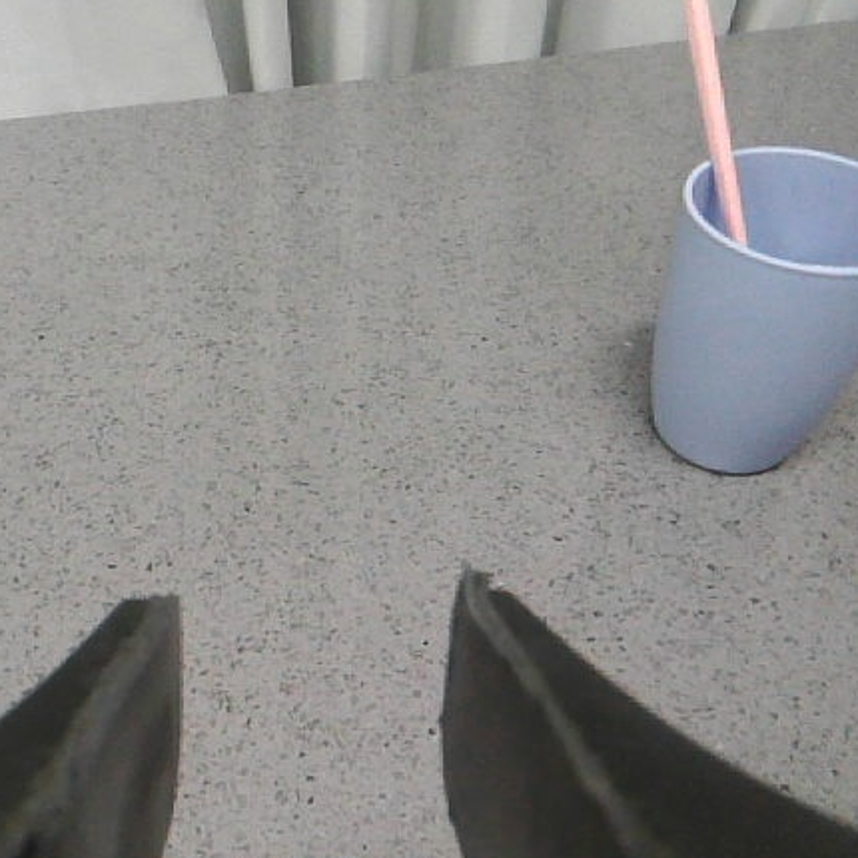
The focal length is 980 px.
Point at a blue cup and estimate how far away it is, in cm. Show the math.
Position in the image: (769, 324)
Edge pixels: (677, 451), (839, 156)
Size in the image = √((839 - 677)² + (451 - 156)²) = 337 px
Physical size ≈ 11.9 cm
Distance from the camera = focal length · physical size / size in the image = 980 · 11.9 / 337 = 34.6 cm
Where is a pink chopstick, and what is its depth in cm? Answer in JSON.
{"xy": [701, 34], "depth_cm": 32.8}
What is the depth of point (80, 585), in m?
0.35
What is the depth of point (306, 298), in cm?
47.3
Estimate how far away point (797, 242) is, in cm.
36.9
